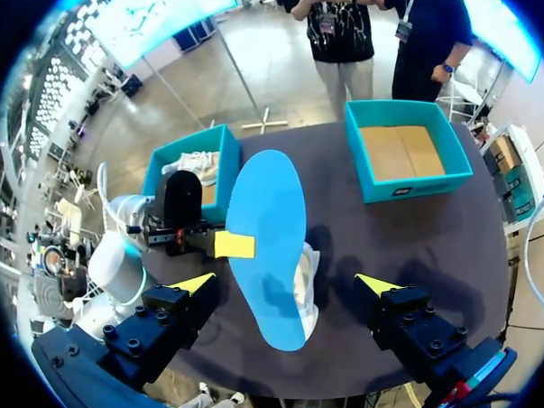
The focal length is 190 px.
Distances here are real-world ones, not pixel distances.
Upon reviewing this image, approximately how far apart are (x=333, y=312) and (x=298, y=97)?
6.477 feet

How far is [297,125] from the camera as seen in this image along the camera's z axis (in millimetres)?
1663

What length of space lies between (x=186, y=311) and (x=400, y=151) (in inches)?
28.24

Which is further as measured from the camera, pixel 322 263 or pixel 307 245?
pixel 322 263

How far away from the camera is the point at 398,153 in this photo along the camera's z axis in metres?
0.539

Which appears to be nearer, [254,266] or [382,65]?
[254,266]

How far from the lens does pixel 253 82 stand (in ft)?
6.868

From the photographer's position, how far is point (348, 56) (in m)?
0.746

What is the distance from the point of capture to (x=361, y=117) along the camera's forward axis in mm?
562

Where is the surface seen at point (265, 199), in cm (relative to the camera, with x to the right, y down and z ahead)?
(-0.6, -0.4, 19.1)

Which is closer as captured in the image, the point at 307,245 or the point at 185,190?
the point at 185,190

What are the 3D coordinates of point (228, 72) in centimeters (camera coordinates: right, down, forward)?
(-70.8, -202.7, 238.2)

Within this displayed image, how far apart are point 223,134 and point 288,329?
22.32 inches

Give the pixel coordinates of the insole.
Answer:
(269,240)

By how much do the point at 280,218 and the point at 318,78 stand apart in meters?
2.287

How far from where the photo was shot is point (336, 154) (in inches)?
23.83

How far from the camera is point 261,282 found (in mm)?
190

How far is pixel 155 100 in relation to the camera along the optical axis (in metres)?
2.890
